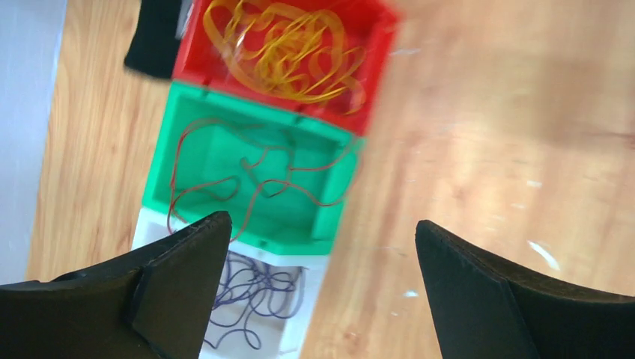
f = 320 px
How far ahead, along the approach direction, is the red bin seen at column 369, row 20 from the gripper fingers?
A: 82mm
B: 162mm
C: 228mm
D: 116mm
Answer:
C
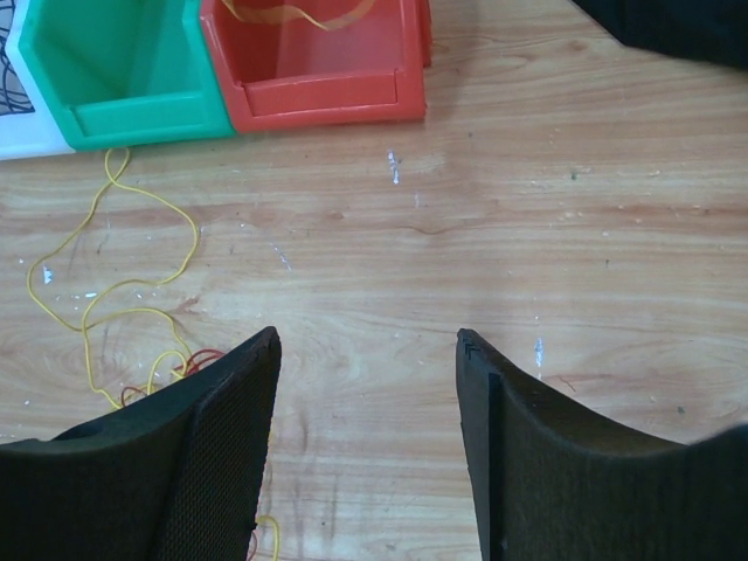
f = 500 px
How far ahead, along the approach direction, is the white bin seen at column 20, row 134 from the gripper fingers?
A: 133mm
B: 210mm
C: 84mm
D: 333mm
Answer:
B
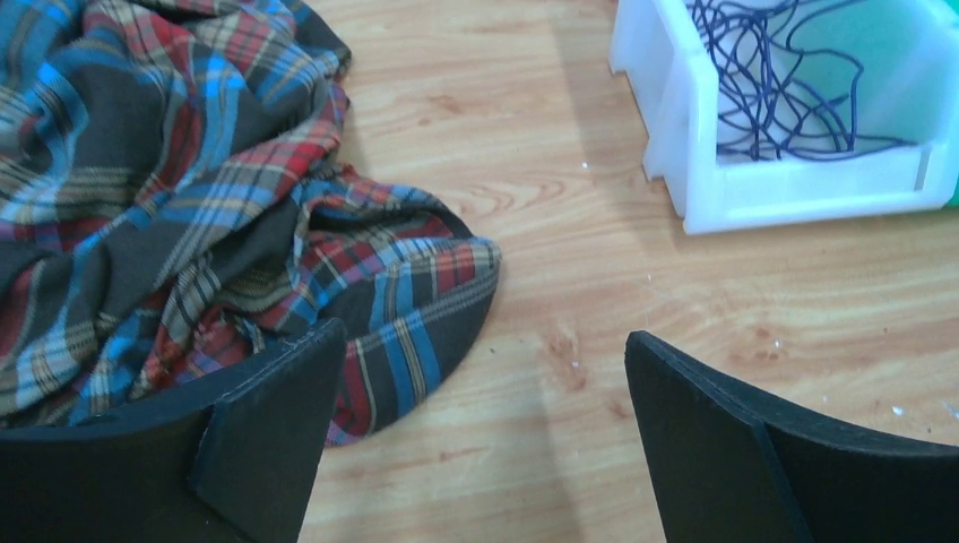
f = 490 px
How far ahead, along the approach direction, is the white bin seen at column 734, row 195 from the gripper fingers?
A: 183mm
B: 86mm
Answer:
B
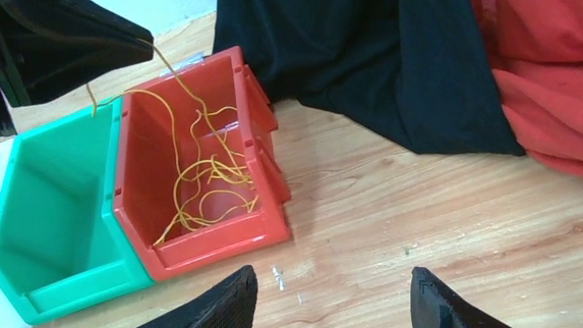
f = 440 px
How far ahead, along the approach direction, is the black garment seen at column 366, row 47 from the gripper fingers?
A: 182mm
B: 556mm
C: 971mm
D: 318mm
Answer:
D
